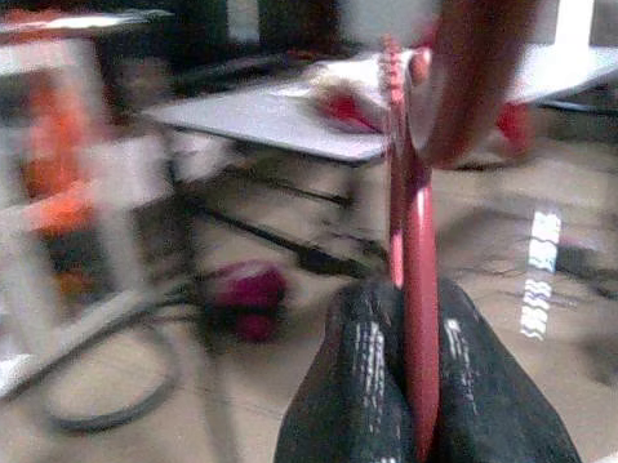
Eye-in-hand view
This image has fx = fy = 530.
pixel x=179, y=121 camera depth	0.992m
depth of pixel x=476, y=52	0.054m
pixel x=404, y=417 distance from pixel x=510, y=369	0.017m
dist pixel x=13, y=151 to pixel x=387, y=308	1.208m
